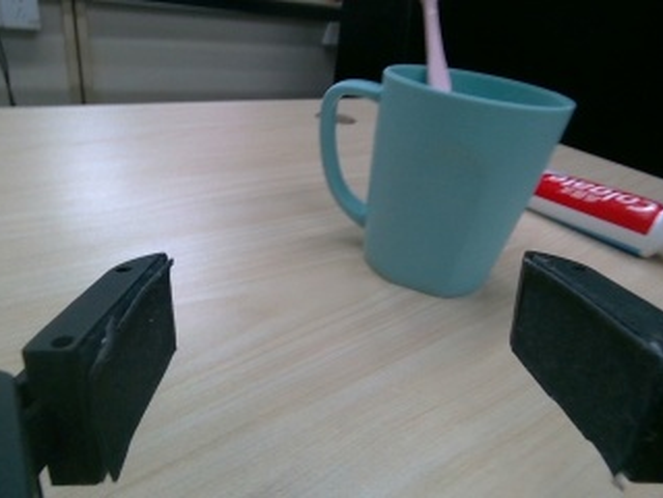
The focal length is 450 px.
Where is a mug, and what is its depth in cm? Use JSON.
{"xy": [448, 177], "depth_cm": 19.8}
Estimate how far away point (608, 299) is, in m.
0.077
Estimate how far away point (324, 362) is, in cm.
18.4
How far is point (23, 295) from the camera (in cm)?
19.5
